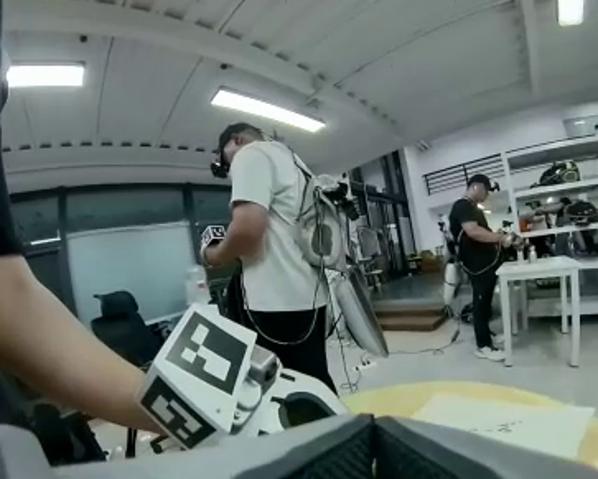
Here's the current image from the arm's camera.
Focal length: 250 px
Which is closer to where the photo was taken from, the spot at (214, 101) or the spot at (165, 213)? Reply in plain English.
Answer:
Closer: the spot at (214, 101)
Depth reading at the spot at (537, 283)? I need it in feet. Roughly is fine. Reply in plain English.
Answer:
About 7 ft.
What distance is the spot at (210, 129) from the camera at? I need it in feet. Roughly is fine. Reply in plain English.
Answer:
Its depth is about 11 ft.
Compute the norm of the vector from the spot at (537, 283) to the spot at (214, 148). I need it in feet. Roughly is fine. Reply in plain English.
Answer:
Looks like 16 ft.
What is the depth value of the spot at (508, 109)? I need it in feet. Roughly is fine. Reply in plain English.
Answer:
8 ft, roughly.
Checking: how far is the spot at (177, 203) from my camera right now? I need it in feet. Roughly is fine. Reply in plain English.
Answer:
About 13 ft from the camera.
